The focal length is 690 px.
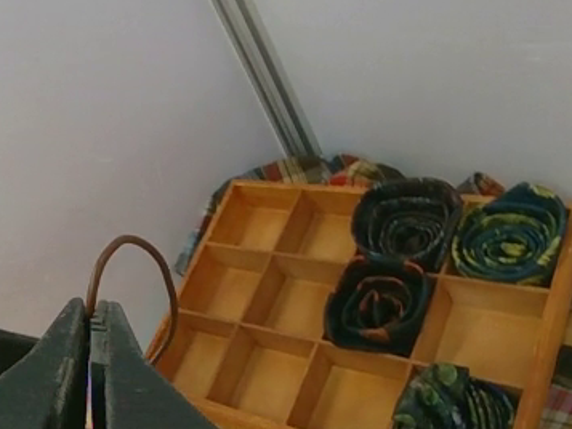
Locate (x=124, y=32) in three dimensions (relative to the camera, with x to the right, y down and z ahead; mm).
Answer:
(-169, -192, 709)

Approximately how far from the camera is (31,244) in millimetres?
707

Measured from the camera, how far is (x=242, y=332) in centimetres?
69.0

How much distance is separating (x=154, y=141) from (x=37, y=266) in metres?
0.193

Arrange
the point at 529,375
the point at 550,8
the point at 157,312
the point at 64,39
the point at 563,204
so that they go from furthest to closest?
the point at 157,312, the point at 64,39, the point at 563,204, the point at 529,375, the point at 550,8

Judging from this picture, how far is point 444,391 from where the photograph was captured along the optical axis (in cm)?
55.1

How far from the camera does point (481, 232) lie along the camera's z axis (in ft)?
2.147

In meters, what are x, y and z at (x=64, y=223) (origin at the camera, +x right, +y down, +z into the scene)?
(-0.241, 0.009, 0.727)

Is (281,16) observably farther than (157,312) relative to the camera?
No

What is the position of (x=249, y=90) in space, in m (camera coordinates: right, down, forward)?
(-0.047, -0.148, 0.837)

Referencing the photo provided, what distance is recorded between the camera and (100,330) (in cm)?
11.6

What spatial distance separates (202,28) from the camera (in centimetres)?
77.1

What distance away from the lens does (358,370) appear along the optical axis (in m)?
0.656

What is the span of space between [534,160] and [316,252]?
0.731ft

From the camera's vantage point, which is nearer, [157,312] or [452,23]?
[452,23]

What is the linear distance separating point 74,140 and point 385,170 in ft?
1.108

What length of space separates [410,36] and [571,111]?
14.2cm

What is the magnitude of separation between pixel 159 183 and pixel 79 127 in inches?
4.96

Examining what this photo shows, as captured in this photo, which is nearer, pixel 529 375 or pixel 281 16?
pixel 529 375

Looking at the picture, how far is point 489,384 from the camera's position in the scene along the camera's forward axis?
56.7 centimetres

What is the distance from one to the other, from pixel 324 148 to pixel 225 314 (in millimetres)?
260

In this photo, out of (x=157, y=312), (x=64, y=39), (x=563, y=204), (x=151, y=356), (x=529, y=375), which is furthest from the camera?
(x=157, y=312)

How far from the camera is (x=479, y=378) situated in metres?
0.618
